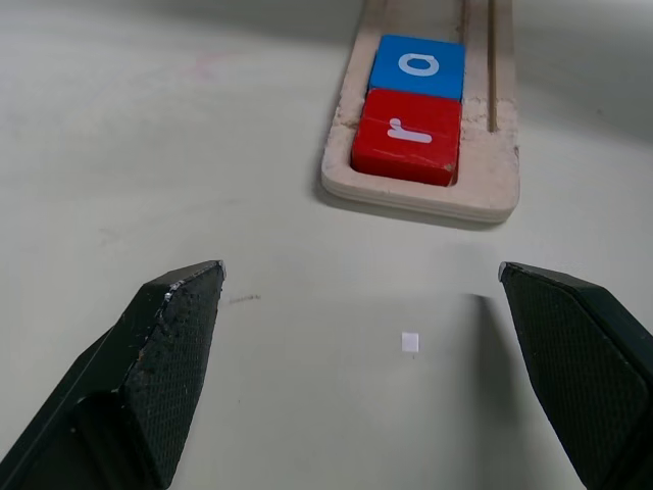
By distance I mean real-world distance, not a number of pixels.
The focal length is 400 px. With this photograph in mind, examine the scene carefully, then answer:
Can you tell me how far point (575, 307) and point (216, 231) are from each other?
92 millimetres

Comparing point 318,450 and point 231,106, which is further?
point 231,106

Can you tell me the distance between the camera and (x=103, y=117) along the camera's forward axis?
0.472ft

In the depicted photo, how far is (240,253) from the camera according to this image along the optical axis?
4.54 inches

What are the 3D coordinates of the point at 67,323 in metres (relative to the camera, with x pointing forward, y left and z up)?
(0.105, 0.067, -0.020)

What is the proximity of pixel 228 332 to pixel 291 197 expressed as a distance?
4.6 cm

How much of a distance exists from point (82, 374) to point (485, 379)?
3.39 inches

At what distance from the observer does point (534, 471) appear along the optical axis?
8.8 cm

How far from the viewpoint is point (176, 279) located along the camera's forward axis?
0.081m

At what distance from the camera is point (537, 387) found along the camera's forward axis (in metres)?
0.085

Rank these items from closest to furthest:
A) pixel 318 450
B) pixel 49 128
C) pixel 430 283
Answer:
pixel 318 450, pixel 430 283, pixel 49 128

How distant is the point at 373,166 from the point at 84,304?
0.297 ft

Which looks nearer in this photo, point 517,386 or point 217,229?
point 517,386

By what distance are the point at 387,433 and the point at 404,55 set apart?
12.6 cm

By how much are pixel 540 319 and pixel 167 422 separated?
76mm

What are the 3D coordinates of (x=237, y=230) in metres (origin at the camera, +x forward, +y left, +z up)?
(0.120, 0.026, 0.005)

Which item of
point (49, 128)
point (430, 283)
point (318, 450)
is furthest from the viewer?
point (49, 128)

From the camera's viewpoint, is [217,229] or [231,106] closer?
[217,229]

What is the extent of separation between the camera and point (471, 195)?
120 millimetres

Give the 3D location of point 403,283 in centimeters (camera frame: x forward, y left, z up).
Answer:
(11.1, -2.2, -1.0)

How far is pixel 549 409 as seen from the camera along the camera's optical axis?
0.080m

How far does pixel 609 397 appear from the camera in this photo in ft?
0.207

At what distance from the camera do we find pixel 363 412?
0.094 metres
